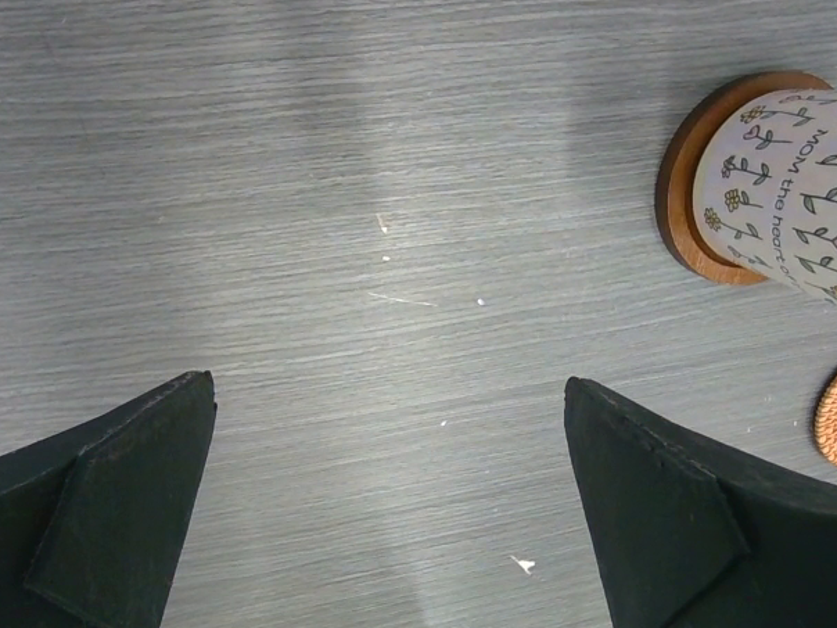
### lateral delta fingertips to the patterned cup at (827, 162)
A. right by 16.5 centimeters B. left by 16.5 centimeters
A

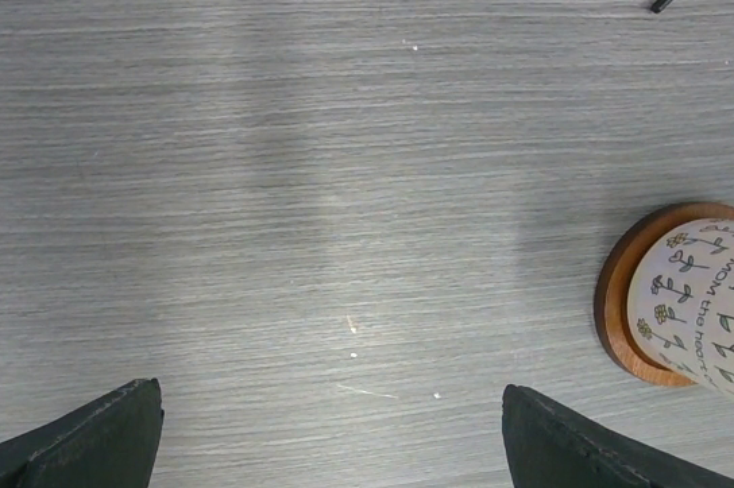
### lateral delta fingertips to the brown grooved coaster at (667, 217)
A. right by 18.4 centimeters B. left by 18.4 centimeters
A

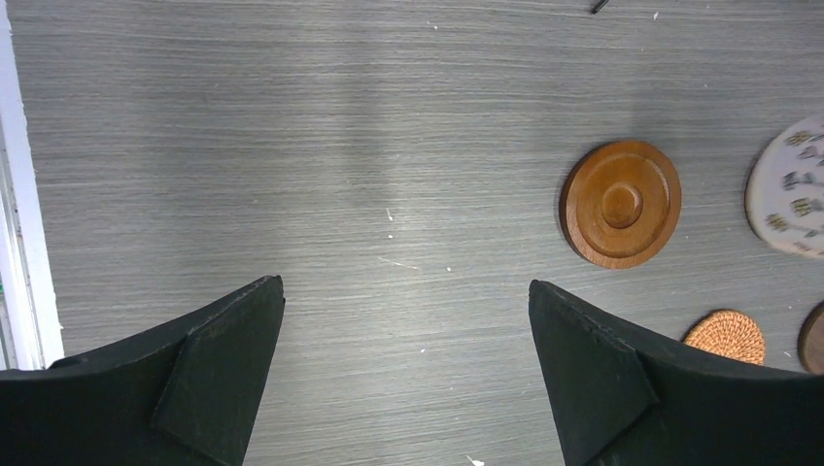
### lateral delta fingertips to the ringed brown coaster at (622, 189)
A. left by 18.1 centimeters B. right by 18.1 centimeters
B

